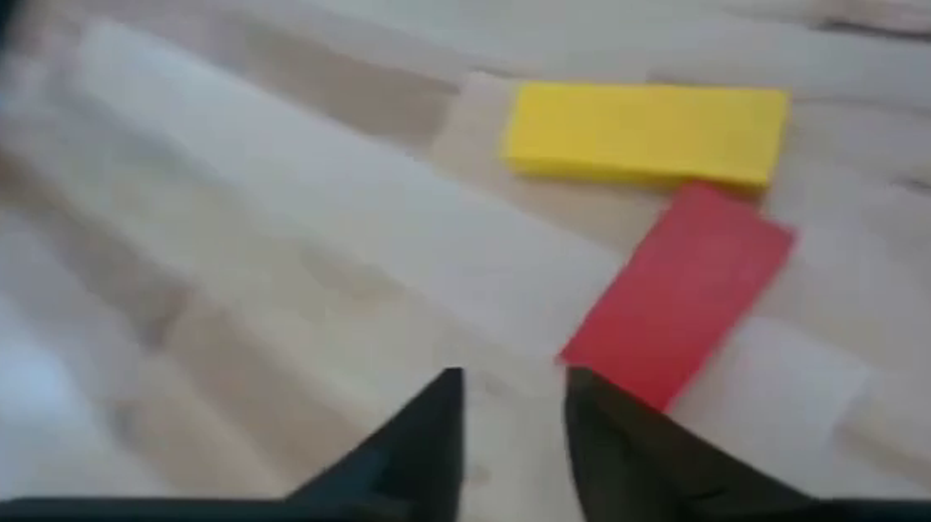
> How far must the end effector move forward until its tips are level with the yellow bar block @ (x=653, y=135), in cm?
Roughly 6.2 centimeters
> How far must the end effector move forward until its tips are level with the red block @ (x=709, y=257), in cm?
Roughly 3.9 centimeters
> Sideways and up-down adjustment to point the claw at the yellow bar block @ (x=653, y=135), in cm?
Right by 4.3 centimeters and up by 4.6 centimeters
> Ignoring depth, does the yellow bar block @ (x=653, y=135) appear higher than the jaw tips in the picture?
Yes
